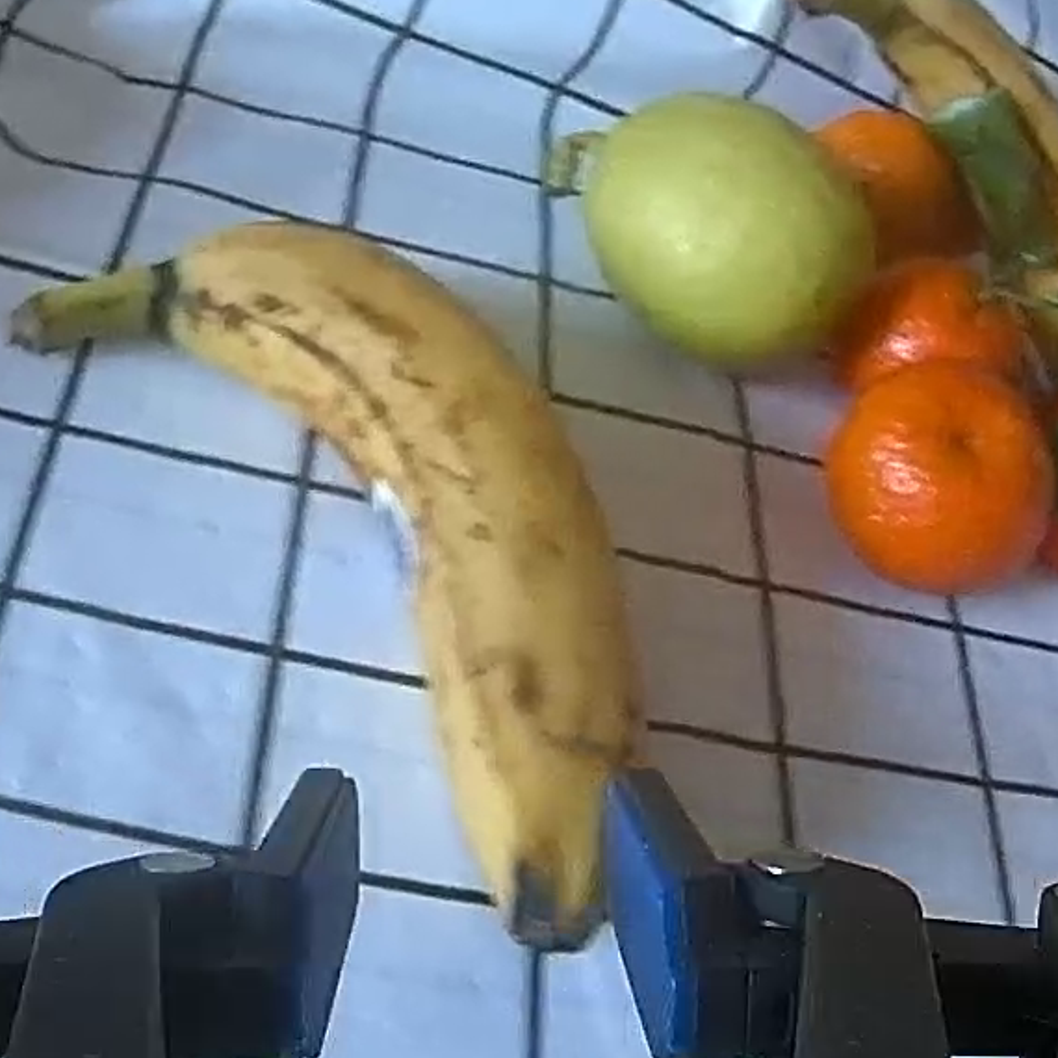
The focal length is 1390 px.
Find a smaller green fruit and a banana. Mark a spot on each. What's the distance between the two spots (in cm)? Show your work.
Smaller green fruit: pixel (722, 216), depth ≈ 28.2 cm
Banana: pixel (331, 325), depth ≈ 24.8 cm
Difference across the image ≈ 8.2 cm
Depth difference = 28.2 - 24.8 = 3.4 cm
Distance = sqrt(difference across the image^2 + depth difference^2) = sqrt(8.2^2 + 3.4^2) = 8.9 cm
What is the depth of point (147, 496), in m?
0.247
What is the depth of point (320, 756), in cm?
22.2
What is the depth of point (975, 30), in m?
0.326
